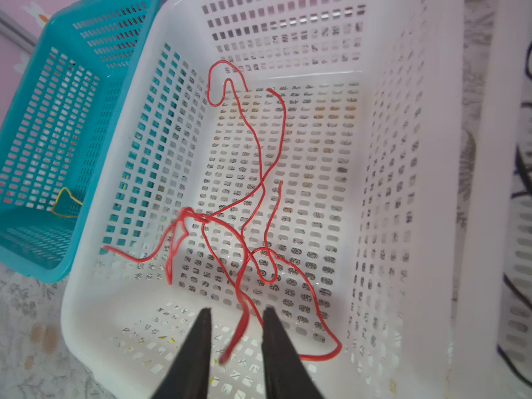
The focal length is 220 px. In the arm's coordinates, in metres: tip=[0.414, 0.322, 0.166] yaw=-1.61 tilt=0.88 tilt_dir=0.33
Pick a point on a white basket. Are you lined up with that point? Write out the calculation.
White basket: at (363, 223)
Going straight down, the gripper lands at: (292, 295)
Gap right in the picture: about 0.070 m
Gap up in the picture: about 0.057 m
Picture right, in the arm's axes = (cos(yaw), sin(yaw)) = (cos(-1.61), sin(-1.61)) = (-0.039, -0.999)
Picture up, in the arm's axes = (-sin(yaw), cos(yaw)) = (0.999, -0.039)
Move = gap right * picture right + gap up * picture up = 0.070 * (-0.039, -0.999) + 0.057 * (0.999, -0.039) = (0.054, -0.072) m
New position = tip + move = (0.414, 0.322) + (0.054, -0.072) = (0.468, 0.250) m
Distance to move = sqrt(0.054^2 + (-0.072)^2) = 0.090 m
Lined up (within 0.02 m)? 0.090 >= 0.02, so no
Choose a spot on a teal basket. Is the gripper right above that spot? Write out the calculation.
Teal basket: at (49, 151)
Going straight down, the gripper lands at: (292, 295)
Gap right in the picture: about -0.386 m
Gap up in the picture: about 0.207 m
Picture right, in the arm's axes = (cos(yaw), sin(yaw)) = (cos(-1.61), sin(-1.61)) = (-0.039, -0.999)
Picture up, in the arm's axes = (-sin(yaw), cos(yaw)) = (0.999, -0.039)
Move = gap right * picture right + gap up * picture up = -0.386 * (-0.039, -0.999) + 0.207 * (0.999, -0.039) = (0.222, 0.378) m
New position = tip + move = (0.414, 0.322) + (0.222, 0.378) = (0.636, 0.700) m
Distance to move = sqrt(0.222^2 + 0.378^2) = 0.438 m
Lined up (within 0.02 m)? 0.438 >= 0.02, so no
